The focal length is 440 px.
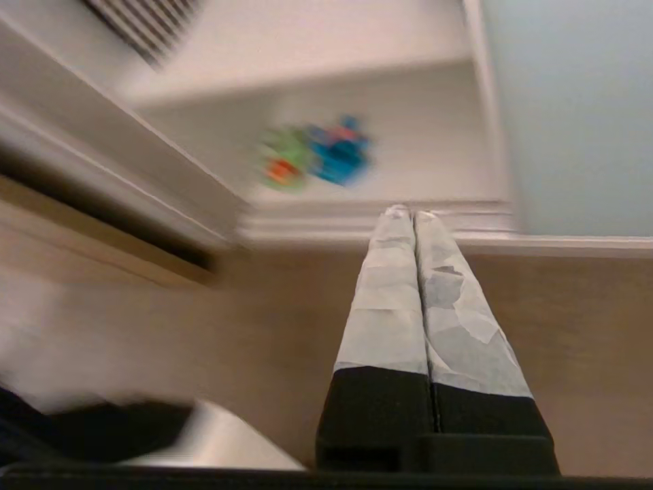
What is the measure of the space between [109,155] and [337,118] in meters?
0.593

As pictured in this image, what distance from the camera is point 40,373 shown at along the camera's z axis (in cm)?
147.6

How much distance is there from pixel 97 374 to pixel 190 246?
1.588ft

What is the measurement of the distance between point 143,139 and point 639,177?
0.928m

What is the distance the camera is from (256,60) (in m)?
0.743

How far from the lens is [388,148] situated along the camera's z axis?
1.129m

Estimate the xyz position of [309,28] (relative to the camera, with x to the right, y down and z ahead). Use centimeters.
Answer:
(-2.5, -35.3, 71.8)

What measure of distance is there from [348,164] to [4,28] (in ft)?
2.200

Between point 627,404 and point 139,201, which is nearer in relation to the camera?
point 627,404

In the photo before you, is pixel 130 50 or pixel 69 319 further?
pixel 69 319

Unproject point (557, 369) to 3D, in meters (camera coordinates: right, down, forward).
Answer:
(0.474, 0.257, 0.850)

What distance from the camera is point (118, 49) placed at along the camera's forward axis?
0.882m

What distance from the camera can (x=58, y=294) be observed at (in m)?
1.577

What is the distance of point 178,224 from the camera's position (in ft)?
3.815

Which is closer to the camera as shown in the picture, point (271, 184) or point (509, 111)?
point (509, 111)

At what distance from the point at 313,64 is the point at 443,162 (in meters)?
0.481

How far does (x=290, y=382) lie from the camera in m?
1.087

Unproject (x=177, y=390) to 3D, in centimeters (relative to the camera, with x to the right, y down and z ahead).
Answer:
(-39.9, 39.3, 122.3)

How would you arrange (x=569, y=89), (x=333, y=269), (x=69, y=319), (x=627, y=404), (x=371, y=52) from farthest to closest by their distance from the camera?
(x=69, y=319) > (x=333, y=269) > (x=627, y=404) > (x=371, y=52) > (x=569, y=89)

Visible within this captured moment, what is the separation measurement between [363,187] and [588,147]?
0.612 meters

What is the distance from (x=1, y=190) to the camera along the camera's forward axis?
84.6 cm

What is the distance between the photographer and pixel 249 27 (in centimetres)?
78.2

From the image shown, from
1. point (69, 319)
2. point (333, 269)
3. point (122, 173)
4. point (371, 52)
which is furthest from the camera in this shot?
point (69, 319)
